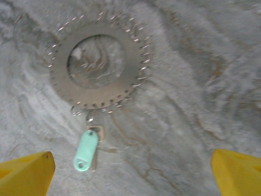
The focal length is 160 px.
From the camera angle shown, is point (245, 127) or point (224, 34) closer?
point (245, 127)

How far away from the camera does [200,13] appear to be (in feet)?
0.75

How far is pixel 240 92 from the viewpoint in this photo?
0.628 ft

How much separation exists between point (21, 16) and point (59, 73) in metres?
0.14

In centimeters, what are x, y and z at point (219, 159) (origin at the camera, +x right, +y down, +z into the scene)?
(4.9, 3.4, 8.7)

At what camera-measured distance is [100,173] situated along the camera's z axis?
0.19 m

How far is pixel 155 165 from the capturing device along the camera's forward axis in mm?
181

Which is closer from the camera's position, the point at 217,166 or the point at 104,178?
the point at 217,166

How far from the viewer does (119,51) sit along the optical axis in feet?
0.75

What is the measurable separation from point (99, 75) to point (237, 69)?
0.18 m

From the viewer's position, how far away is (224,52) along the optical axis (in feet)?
0.68

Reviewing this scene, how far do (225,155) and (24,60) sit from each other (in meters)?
0.28

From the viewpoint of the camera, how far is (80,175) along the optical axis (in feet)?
0.62

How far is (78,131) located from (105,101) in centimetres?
5.3

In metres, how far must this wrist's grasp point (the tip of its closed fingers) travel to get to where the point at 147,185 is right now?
0.10

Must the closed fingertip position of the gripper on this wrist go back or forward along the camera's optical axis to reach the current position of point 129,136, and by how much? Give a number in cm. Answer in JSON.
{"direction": "forward", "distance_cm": 10.0}

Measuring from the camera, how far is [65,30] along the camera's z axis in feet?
0.82

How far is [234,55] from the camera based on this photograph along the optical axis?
20.5 centimetres

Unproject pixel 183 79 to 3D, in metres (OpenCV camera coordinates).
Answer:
(0.068, -0.024, 0.205)

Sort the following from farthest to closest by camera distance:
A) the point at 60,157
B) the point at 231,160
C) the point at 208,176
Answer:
the point at 60,157 → the point at 208,176 → the point at 231,160

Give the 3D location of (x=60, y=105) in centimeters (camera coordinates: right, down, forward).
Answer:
(-9.7, 1.0, 21.7)

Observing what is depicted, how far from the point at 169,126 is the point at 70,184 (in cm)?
13.6

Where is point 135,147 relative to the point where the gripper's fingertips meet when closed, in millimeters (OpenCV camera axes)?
(5, 23, 96)

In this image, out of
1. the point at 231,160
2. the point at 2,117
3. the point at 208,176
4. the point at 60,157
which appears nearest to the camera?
the point at 231,160

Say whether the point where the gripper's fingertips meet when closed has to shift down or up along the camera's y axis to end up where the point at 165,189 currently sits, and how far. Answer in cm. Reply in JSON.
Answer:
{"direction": "down", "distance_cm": 6.4}

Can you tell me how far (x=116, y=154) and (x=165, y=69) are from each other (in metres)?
0.12

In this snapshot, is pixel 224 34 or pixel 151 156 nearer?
pixel 151 156
